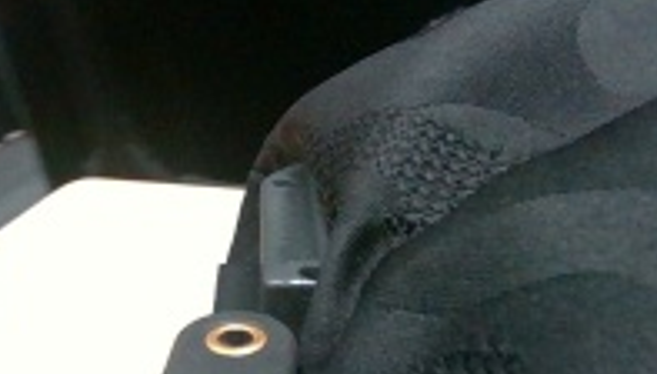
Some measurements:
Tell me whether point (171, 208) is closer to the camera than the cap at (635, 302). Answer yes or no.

no

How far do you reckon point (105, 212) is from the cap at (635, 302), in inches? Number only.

25.5

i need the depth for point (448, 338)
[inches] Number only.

2.7

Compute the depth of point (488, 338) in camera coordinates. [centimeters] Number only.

6.7

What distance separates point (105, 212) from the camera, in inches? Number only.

26.2

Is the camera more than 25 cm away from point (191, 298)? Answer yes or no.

yes

